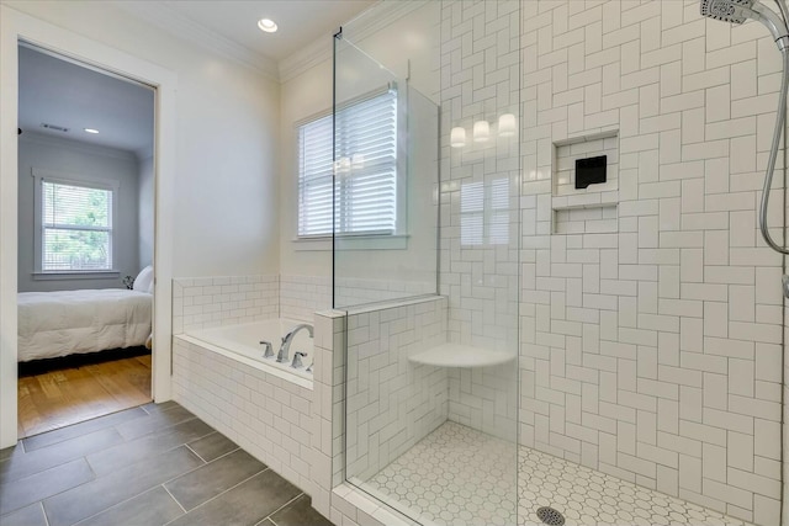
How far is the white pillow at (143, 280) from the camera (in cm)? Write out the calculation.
Edge pixels: (148, 265), (148, 293)
Real size: about 36.4 cm
Size in the image = 293 - 265 = 28 px
Focal length: about 350 px
Depth = focal length * real size / size in the image = 350 * 36.4 / 28 = 455.0 cm
